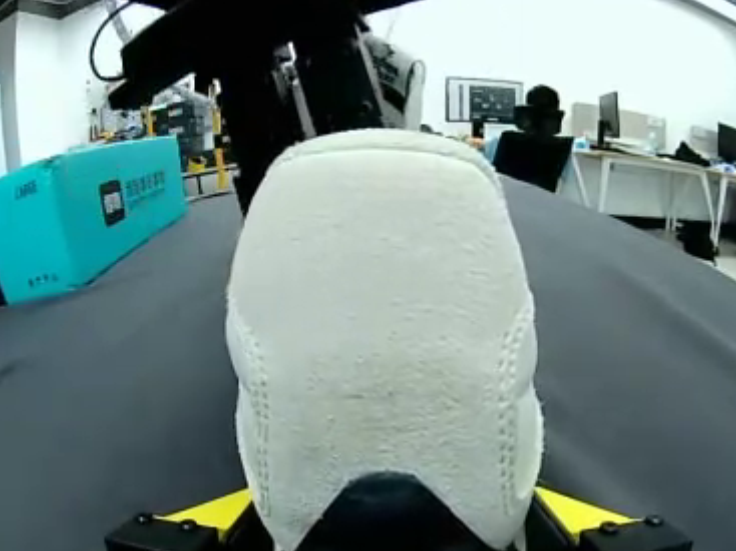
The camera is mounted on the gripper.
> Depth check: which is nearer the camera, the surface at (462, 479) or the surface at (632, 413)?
The surface at (462, 479).
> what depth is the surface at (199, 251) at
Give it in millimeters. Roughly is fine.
485 millimetres.
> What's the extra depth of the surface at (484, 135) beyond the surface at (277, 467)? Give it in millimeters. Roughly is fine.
2850 millimetres.
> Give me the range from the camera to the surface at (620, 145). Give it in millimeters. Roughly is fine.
2907 millimetres.
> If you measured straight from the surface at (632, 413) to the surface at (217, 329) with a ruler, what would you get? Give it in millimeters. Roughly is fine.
256 millimetres.
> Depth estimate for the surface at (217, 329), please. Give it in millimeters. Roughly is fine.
278 millimetres.
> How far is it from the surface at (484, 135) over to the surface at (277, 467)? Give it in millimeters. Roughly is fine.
3165 millimetres.
